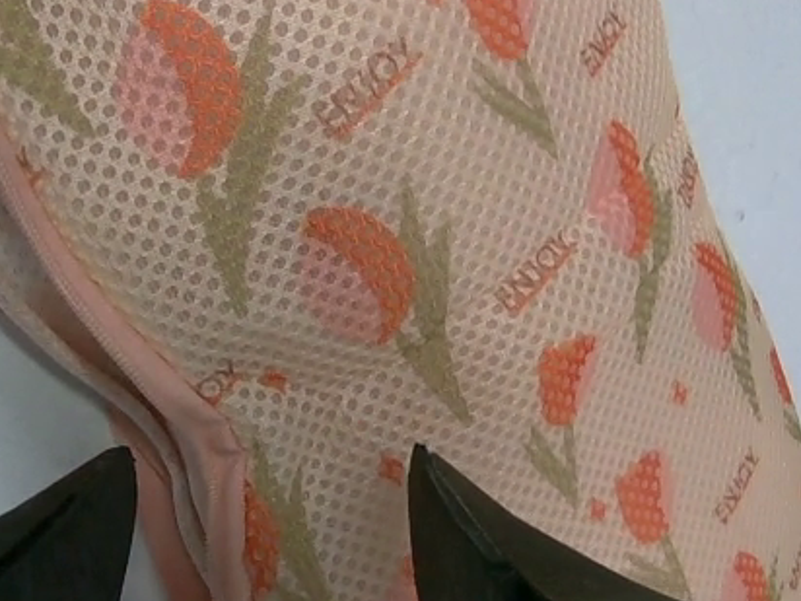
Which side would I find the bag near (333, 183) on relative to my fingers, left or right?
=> right
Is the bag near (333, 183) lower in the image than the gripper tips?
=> no
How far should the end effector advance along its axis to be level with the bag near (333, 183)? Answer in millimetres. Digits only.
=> 34
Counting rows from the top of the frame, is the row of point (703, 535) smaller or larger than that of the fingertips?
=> larger
